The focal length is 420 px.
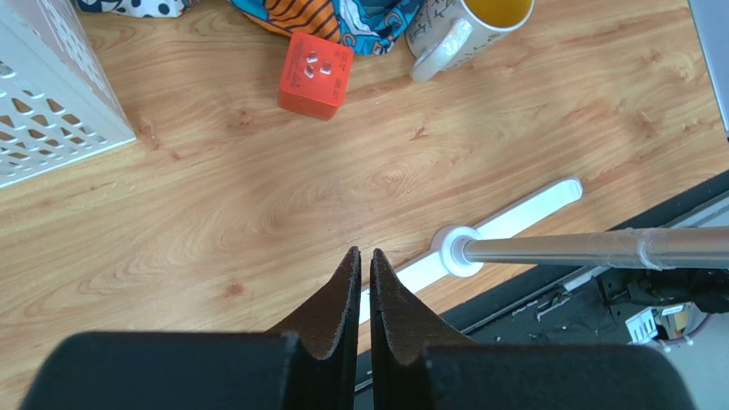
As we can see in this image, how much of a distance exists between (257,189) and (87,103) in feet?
0.58

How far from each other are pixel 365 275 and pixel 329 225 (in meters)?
0.34

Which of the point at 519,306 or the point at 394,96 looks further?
the point at 519,306

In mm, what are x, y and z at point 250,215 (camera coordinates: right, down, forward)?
(-116, 10, 426)

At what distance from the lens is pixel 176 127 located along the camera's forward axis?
1.339 ft

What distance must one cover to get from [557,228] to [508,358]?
562 mm

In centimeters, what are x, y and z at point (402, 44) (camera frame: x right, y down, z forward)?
(4.3, -18.6, 48.4)

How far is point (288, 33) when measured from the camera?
0.42 metres

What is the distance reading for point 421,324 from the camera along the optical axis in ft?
0.27

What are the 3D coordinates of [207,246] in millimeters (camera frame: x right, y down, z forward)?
(-154, 40, 413)

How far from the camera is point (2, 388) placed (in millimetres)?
358

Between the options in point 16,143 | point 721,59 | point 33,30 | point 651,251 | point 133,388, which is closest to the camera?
point 133,388

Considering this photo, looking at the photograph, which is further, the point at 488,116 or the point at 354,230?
the point at 488,116

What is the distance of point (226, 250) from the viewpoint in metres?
0.42

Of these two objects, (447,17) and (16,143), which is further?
(447,17)

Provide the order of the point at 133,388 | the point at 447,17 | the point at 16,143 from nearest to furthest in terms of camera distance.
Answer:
the point at 133,388 → the point at 16,143 → the point at 447,17

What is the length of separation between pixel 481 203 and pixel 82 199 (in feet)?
1.38

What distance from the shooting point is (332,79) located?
39.4cm

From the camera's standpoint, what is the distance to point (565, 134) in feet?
1.81

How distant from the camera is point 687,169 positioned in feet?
2.03

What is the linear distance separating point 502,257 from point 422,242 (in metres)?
0.12

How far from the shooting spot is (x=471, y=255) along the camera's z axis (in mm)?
428

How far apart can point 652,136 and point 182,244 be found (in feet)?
2.10
